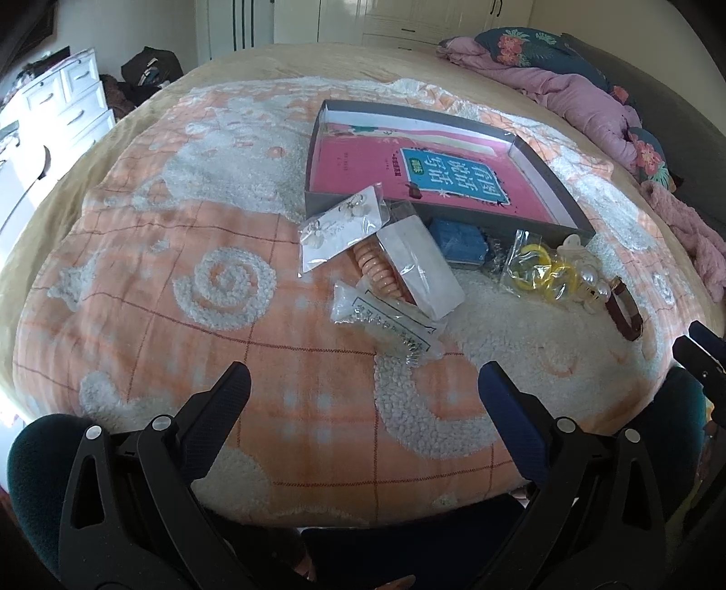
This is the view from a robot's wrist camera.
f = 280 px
the depth at the spot at 261,287? Roughly is fine.
Answer: Depth: 18 cm.
Tell me: the spot at 140,169 or the spot at 524,469, which is nearer the camera?
Answer: The spot at 524,469 is nearer the lens.
Does the gap between the lens and the spot at 435,158 exceed 20 cm? Reply YES or NO.
Answer: YES
Looking at this photo, what's the depth of the spot at 167,245? Roughly is fine.
Answer: The spot at 167,245 sits about 19 cm away.
Guess how far the spot at 422,103 is from the lens. Roughly is fine.
Answer: 45 cm, roughly.
Report the depth value at the spot at 278,75. Roughly is fine.
Answer: The depth is 54 cm.
